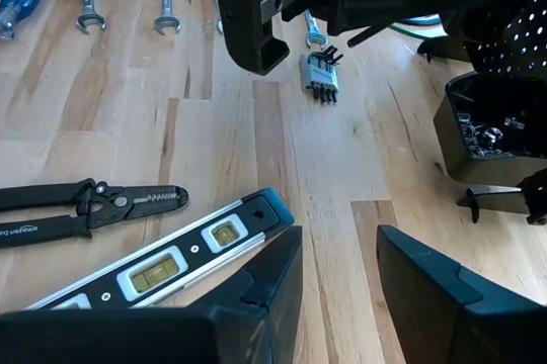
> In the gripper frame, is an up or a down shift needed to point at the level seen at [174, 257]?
down
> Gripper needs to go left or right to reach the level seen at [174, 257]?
left
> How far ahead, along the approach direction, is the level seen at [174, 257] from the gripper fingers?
~4.4 inches
